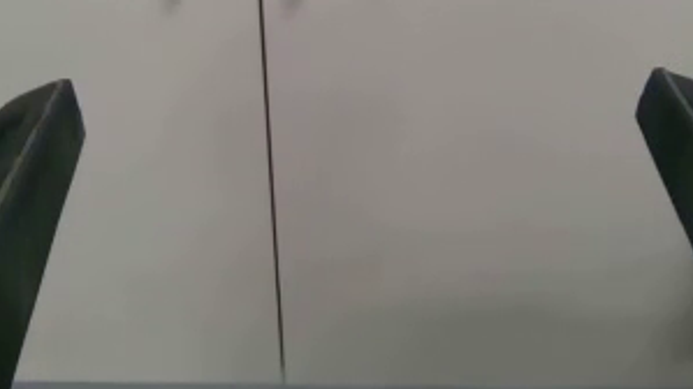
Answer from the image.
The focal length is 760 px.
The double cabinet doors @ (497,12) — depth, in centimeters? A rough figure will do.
Around 51 cm.
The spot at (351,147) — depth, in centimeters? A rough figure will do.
Around 57 cm.
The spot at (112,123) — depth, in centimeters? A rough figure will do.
Around 55 cm.
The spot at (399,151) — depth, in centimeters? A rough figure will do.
Around 58 cm.
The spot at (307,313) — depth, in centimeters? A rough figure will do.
Around 68 cm.
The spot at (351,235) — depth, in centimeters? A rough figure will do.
Around 63 cm.
